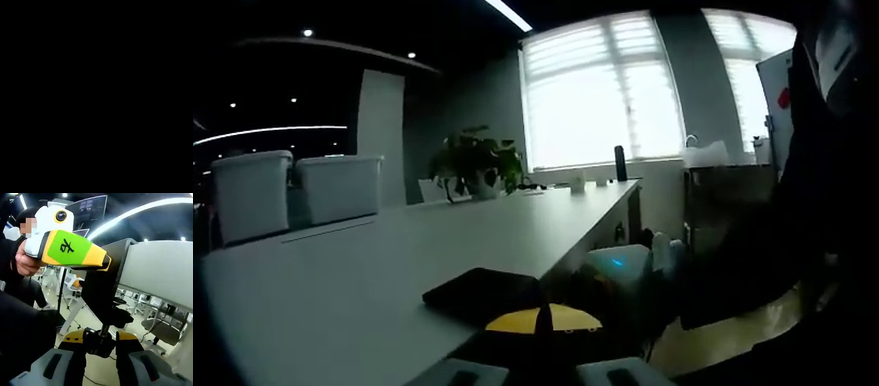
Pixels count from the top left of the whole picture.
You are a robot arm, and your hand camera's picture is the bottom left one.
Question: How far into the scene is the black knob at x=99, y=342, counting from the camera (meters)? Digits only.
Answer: 0.078

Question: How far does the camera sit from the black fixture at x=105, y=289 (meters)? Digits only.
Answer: 0.053

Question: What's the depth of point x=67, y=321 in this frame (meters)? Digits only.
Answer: 0.781

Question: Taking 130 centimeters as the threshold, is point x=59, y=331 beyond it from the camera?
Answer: Nope

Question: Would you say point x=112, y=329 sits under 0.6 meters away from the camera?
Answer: Nope

